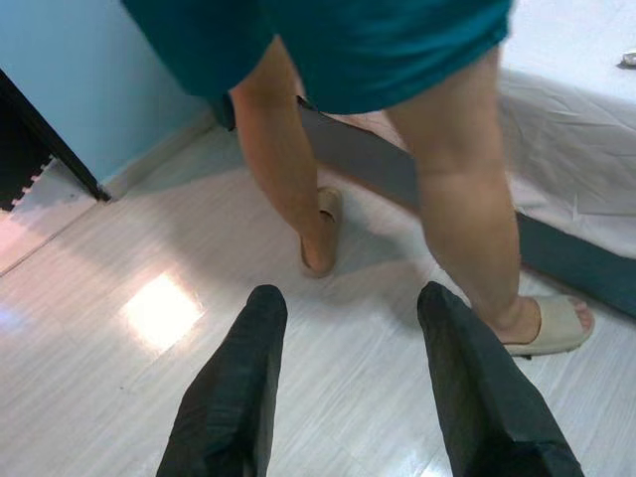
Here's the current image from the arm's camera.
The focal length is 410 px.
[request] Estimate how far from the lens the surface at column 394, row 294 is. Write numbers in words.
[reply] eighty-three centimetres
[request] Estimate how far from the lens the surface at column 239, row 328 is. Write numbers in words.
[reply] eight centimetres
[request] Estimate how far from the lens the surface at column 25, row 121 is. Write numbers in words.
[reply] ninety-two centimetres
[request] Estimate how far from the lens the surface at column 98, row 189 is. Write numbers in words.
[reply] one hundred nine centimetres
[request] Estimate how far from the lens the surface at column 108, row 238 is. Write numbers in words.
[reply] one hundred five centimetres
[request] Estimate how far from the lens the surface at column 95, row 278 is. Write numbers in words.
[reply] ninety-seven centimetres
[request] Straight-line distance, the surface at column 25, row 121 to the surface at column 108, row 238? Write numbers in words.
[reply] thirty-two centimetres
